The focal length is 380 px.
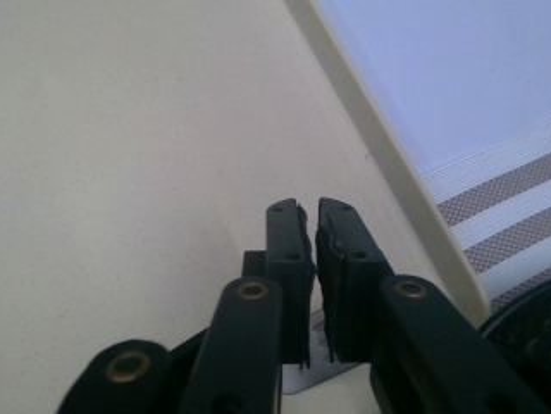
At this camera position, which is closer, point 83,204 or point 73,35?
point 83,204

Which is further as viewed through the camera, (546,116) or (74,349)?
(546,116)

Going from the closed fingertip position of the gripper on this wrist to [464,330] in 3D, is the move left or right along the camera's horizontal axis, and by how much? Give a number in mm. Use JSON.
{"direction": "right", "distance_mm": 21}

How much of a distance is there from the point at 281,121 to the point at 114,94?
0.077 meters

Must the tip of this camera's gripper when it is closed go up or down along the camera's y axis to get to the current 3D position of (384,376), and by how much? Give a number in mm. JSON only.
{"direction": "down", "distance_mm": 25}

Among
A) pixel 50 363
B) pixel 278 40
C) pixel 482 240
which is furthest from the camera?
pixel 278 40

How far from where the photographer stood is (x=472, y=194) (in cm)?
17.2

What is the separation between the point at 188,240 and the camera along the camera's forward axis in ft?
0.498

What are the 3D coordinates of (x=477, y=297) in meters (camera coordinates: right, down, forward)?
(0.078, 0.035, 0.143)

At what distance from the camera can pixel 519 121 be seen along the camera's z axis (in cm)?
18.9

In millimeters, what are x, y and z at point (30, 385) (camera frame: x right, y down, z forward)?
(-86, 62, 130)

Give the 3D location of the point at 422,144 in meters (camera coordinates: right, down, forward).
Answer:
(0.070, -0.030, 0.179)

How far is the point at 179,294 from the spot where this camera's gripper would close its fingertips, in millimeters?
62

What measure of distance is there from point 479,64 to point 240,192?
0.482 feet

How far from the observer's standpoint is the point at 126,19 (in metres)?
0.183

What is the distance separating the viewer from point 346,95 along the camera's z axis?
17.4 cm

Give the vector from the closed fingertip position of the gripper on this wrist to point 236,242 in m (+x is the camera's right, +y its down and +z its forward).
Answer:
(-0.024, 0.008, 0.041)

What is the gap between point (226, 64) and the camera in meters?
0.179

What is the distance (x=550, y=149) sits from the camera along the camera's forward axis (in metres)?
0.185

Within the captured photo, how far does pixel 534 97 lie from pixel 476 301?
122 mm

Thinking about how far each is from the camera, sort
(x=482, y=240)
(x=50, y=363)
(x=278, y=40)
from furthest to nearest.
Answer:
(x=278, y=40), (x=482, y=240), (x=50, y=363)

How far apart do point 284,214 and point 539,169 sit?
15.4 cm

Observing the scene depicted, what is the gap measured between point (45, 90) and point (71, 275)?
0.280ft

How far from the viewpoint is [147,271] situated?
14.6cm

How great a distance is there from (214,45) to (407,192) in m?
0.115

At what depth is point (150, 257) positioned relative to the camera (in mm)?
148

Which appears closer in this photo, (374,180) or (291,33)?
(374,180)
